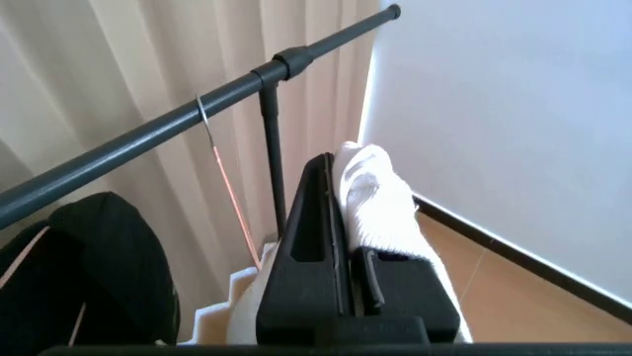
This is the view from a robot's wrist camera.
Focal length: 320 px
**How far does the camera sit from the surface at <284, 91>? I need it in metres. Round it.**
1.0 m

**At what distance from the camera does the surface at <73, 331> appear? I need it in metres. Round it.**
0.4 m

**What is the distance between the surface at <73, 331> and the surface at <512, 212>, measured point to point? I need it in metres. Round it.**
1.5 m

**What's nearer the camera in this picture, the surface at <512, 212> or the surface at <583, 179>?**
the surface at <583, 179>

